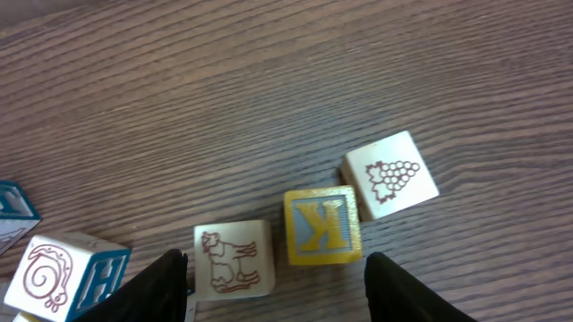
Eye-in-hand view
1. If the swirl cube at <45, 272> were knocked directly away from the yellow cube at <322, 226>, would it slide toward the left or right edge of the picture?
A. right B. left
B
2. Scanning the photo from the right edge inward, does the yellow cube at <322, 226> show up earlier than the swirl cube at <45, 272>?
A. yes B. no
A
